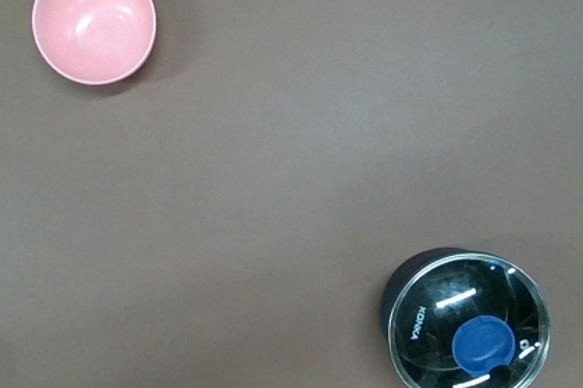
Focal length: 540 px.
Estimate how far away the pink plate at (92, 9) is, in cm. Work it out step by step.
Actual span ≈ 13.6 cm
Edge pixels: (32, 21), (155, 21)
Span in the image = 155 − 32 = 123 px
Distance from the camera = focal length × actual span / span in the image = 540 × 13.6 / 123 = 59.7 cm
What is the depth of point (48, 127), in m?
0.649
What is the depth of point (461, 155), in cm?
63.9
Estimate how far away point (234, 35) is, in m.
0.635
